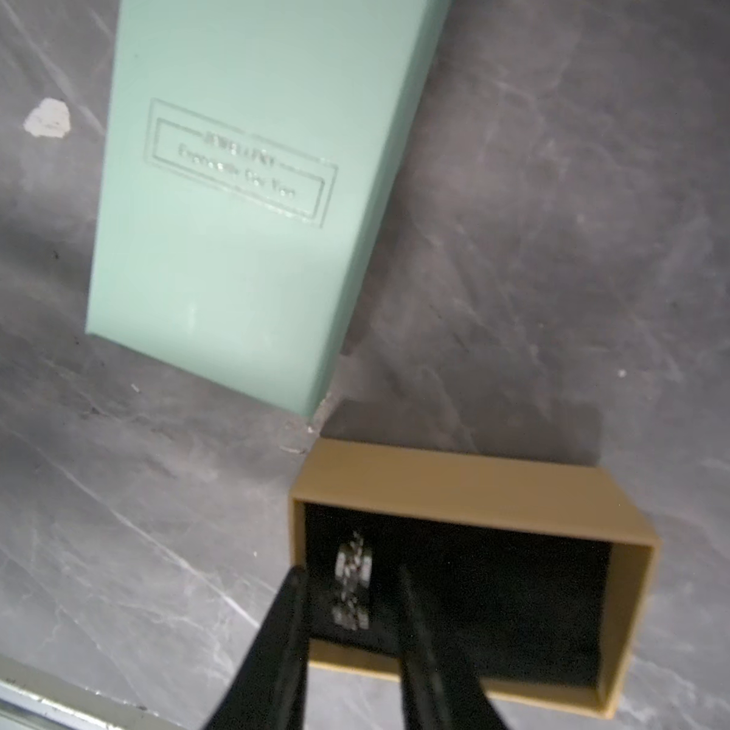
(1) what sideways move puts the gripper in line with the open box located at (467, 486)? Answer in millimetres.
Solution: right: 29 mm
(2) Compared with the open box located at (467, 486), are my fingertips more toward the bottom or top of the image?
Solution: bottom
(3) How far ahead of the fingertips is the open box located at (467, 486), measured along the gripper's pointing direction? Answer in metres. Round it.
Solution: about 0.01 m
